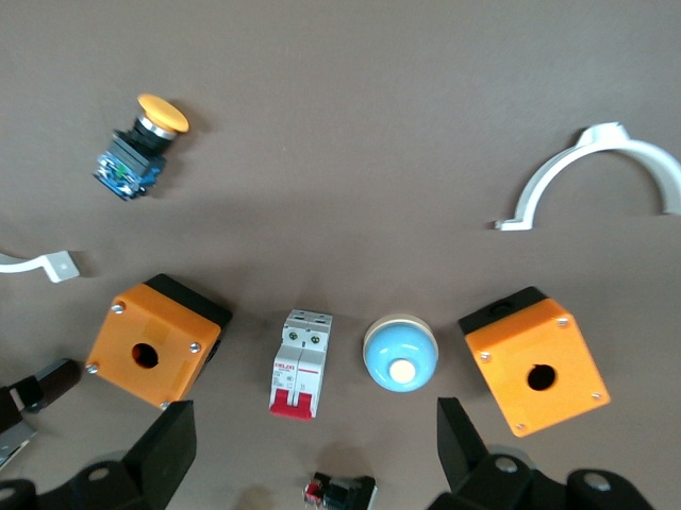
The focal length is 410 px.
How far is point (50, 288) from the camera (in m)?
0.377
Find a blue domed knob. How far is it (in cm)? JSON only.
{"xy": [400, 345], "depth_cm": 32.3}
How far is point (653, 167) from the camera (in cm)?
30.2
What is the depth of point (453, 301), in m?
0.349
